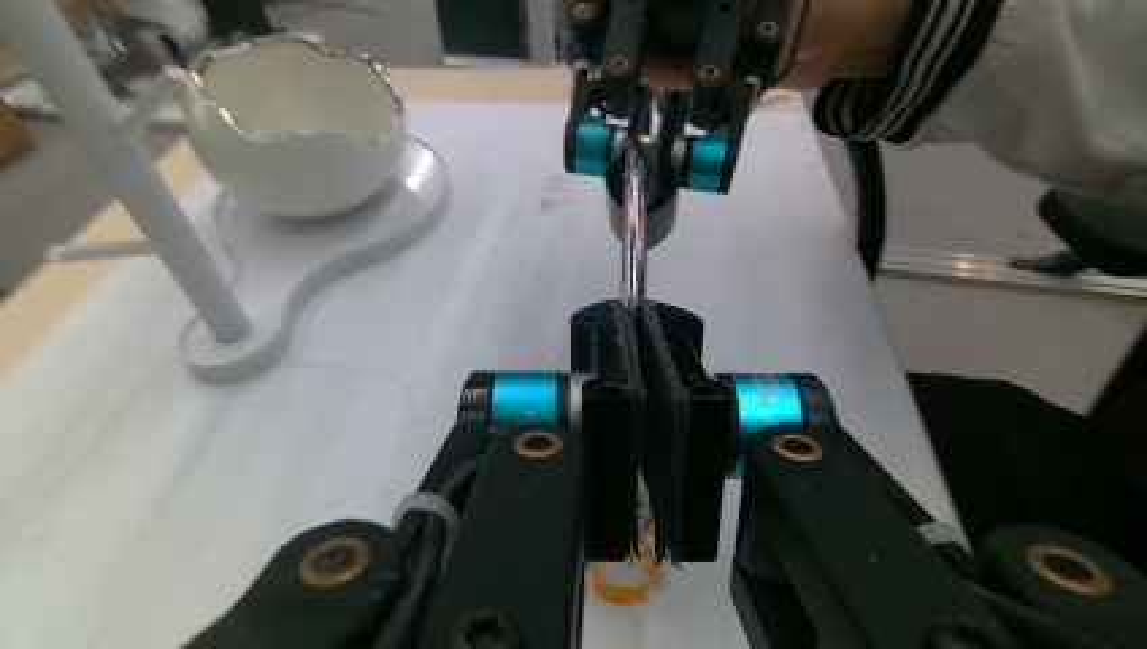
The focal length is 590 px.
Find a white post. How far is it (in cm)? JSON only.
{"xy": [36, 31], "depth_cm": 21.2}
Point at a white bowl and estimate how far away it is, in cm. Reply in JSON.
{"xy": [293, 101], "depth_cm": 41.5}
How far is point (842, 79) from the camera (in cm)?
28.8
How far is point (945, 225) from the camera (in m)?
1.354
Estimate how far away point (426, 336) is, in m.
0.349
